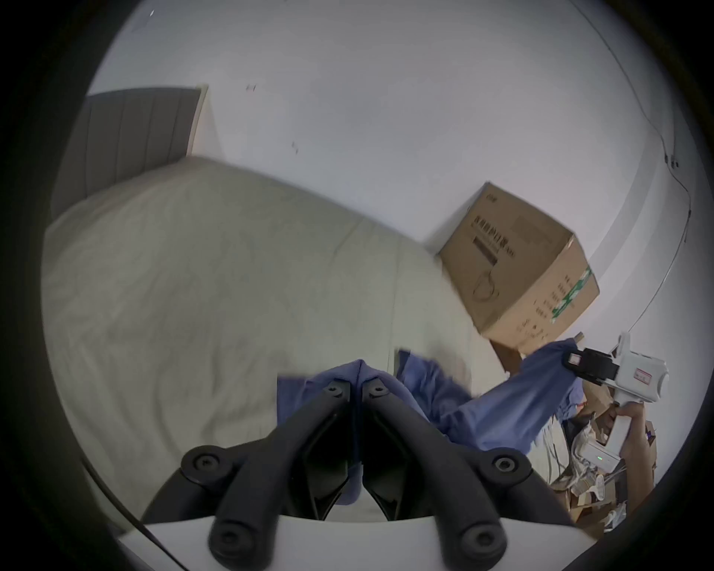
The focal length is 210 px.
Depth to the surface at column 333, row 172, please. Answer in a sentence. In camera coordinates, the surface at column 333, row 172 has a depth of 0.897m.
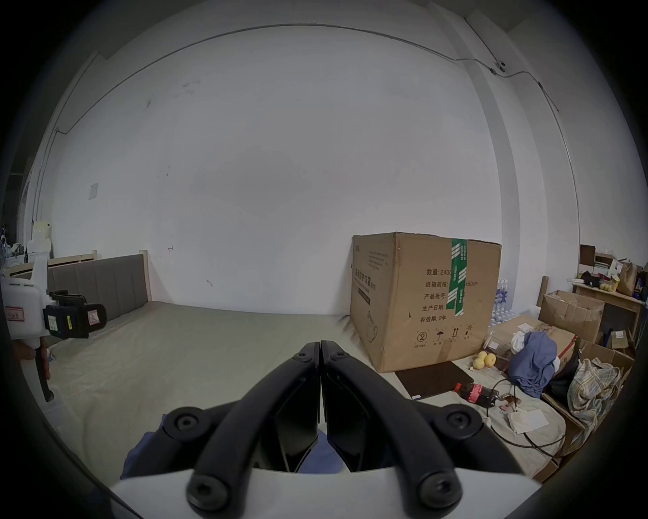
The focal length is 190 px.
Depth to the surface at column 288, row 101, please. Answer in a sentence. In camera coordinates, the surface at column 288, row 101 has a depth of 1.022m.
